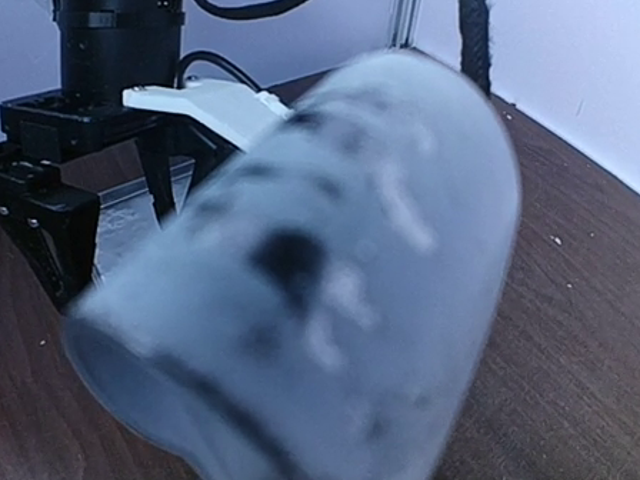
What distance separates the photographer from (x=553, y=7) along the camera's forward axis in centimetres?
51.0

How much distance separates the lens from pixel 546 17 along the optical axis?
52.5 centimetres

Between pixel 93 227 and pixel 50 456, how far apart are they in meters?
0.184

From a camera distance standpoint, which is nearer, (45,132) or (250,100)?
(45,132)

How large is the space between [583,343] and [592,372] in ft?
0.089

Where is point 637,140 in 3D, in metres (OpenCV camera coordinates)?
(0.391, -0.113, 0.498)

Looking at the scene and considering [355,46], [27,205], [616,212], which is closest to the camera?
[27,205]

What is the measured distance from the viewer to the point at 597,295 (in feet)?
1.274

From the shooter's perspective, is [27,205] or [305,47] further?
[305,47]

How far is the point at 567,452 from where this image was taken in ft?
0.949

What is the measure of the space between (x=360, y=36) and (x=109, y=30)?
1.887 ft

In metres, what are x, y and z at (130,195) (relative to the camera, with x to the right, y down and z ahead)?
(-0.172, -0.039, 0.417)

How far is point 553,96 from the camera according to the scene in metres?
0.571

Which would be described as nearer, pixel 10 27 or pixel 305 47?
pixel 10 27

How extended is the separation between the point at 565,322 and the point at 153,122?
1.137 ft

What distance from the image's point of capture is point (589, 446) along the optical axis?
11.46 inches

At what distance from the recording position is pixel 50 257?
0.190 metres

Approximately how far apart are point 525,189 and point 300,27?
358 mm

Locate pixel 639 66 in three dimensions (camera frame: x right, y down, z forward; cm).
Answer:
(37.7, -19.3, 45.6)

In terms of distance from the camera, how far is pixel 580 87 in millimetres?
534

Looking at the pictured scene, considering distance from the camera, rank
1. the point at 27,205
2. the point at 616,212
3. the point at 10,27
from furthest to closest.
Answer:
the point at 616,212 > the point at 10,27 > the point at 27,205

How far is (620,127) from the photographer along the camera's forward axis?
1.674 ft

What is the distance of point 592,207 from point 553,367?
8.68 inches
